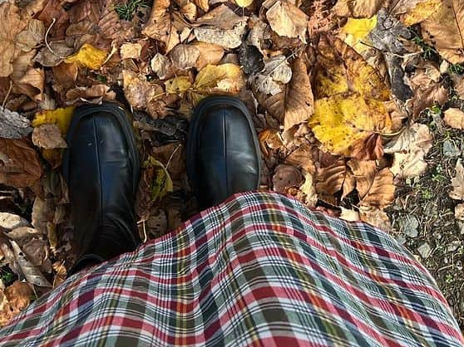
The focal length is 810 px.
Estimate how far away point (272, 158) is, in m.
1.167
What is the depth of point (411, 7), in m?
1.132
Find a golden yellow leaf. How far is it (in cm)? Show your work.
Location: (349, 104)
Edges: (335, 152), (362, 59)
Span in the image = √((362 - 335)² + (152 - 59)²) = 97 px
True span ≈ 13.6 cm
Distance from the camera = focal length × true span / span in the image = 810 × 13.6 / 97 = 113.6 cm
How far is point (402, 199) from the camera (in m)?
1.157
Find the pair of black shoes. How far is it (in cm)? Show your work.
Location: (118, 169)
Edges: (71, 200), (253, 131)
Span in the image = √((253 - 71)² + (200 - 131)²) = 195 px
True span ≈ 26.6 cm
Distance from the camera = focal length × true span / span in the image = 810 × 26.6 / 195 = 110.5 cm
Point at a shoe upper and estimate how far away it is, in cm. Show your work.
Location: (101, 183)
Edges: (100, 104), (104, 259)
Span in the image = √((104 - 100)² + (259 - 104)²) = 155 px
True span ≈ 21.1 cm
Distance from the camera = focal length × true span / span in the image = 810 × 21.1 / 155 = 110.3 cm
